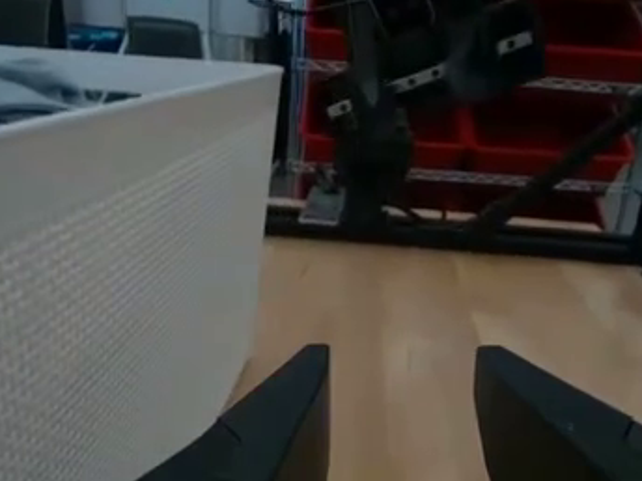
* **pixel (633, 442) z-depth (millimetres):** 67
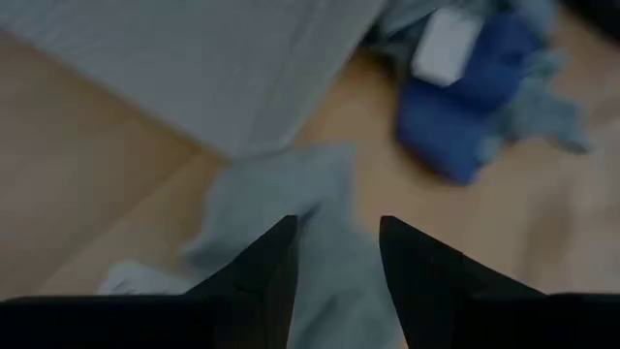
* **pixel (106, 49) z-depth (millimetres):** 183
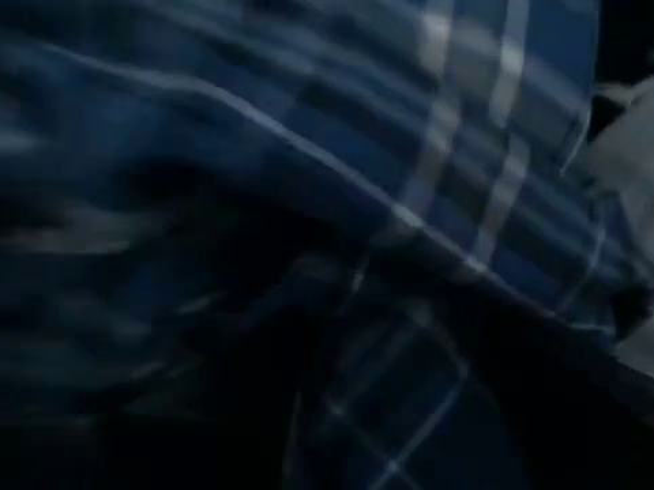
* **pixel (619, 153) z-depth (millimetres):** 143
